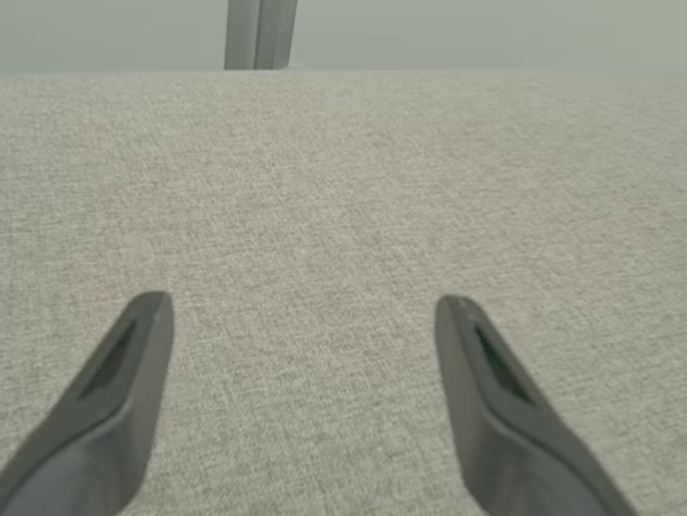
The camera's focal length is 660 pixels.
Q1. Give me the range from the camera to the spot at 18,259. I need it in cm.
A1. about 18.7 centimetres

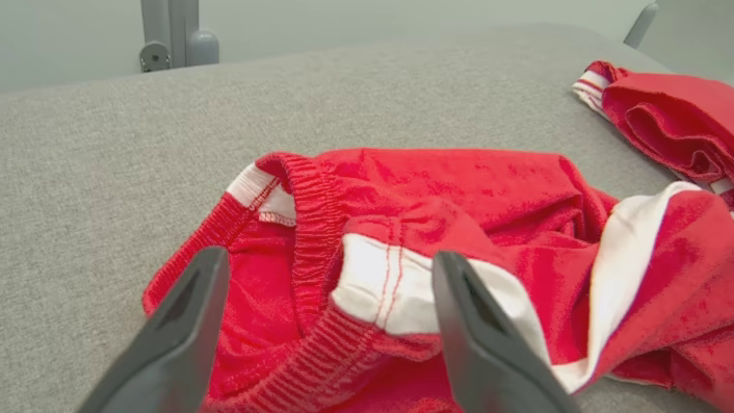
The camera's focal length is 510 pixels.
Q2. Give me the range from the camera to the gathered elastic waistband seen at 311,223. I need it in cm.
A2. about 20.7 centimetres

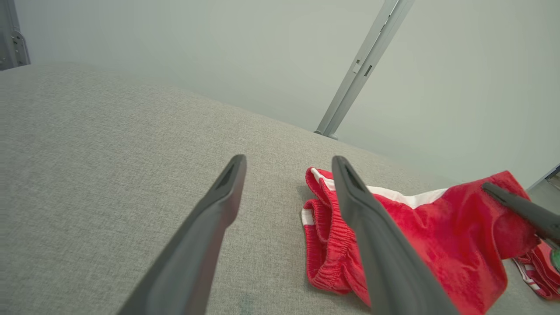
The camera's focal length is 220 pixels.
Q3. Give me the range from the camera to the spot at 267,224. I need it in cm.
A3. about 22.1 centimetres

